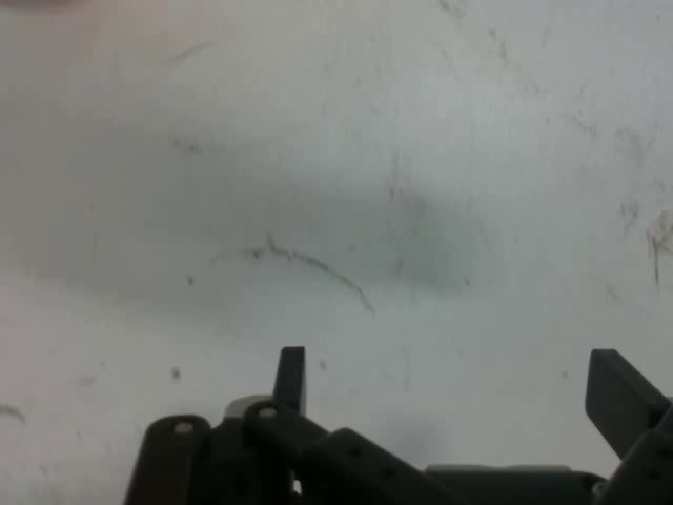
Which of the surface at [558, 27] or the surface at [1, 436] is the shorter distance from the camera?
Answer: surface at [1, 436]
Estimate how far the surface at [228, 388] lies from the surface at [1, 436] in the physical scene. Report lengths in m. Digits only.
Answer: 0.084
Estimate the camera's range to the surface at [606, 169]. Report lengths in m. Digits only.
Answer: 0.286
What distance is the surface at [185, 20] from the camera at, in m? Digits only.
Answer: 0.256
I want to know how far the surface at [228, 388] is from the camera. Report lengths in m. Digits only.
Answer: 0.252
From where this photo was taken, how far away is the surface at [357, 203], in m? Digits only.
Answer: 0.265
